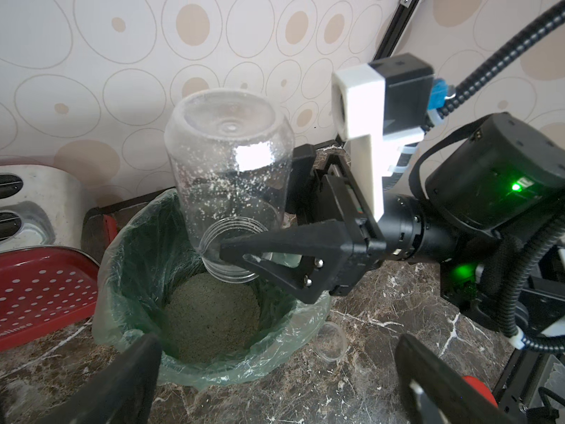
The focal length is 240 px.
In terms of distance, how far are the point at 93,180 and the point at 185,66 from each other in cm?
29.2

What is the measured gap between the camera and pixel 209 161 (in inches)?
4.43

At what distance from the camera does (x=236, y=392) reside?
1.294 ft

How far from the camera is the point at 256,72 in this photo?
53.5 cm

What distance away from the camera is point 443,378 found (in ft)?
0.230

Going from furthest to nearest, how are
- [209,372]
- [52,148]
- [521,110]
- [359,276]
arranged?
[521,110] → [52,148] → [209,372] → [359,276]

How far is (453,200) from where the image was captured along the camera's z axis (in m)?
0.176

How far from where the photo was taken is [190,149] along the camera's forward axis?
11.3 cm

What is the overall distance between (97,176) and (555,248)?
26.70 inches

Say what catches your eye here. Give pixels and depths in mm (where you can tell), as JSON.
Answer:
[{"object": "clear round lid", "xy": [332, 336]}, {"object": "jar", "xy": [231, 175], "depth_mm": 116}]

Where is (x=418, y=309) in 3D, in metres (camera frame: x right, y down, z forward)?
(0.320, 0.216, 0.565)

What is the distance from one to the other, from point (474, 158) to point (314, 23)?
51.5 cm

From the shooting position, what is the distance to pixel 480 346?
55.0 centimetres

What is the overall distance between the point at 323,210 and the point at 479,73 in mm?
122

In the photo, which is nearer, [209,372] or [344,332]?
[209,372]

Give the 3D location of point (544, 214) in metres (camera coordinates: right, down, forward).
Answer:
(0.171, 0.002, 0.158)

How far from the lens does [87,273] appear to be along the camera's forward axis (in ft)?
1.087

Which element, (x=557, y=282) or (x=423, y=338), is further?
(x=423, y=338)
